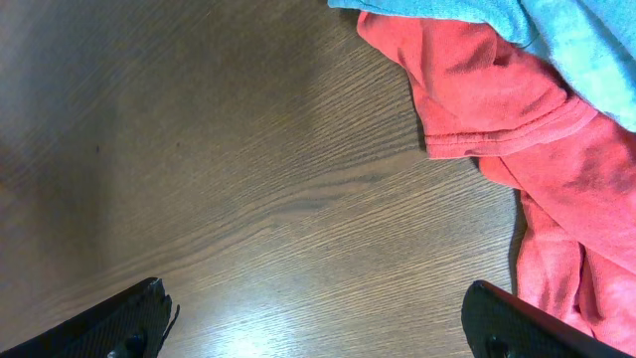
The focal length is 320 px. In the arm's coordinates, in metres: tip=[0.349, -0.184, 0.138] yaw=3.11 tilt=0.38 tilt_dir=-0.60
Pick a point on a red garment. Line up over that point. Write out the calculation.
Red garment: pixel (497, 99)
Where the gripper would land: (382, 183)
Error right in the picture ~ 0.063 m
Error up in the picture ~ 0.058 m
Picture right, in the arm's axes = (cos(yaw), sin(yaw)) = (cos(3.11), sin(3.11)) = (-1.000, 0.032)
Picture up, in the arm's axes = (-sin(yaw), cos(yaw)) = (-0.032, -1.000)
Move = error right * picture right + error up * picture up = 0.063 * (-1.000, 0.032) + 0.058 * (-0.032, -1.000) = (-0.065, -0.056) m
Target = tip + move = (0.349, -0.184) + (-0.065, -0.056) = (0.284, -0.240) m
Distance to move = sqrt((-0.065)**2 + (-0.056)**2) = 0.086 m
Lined up already (within 0.02 m)? 0.086 >= 0.02, so no
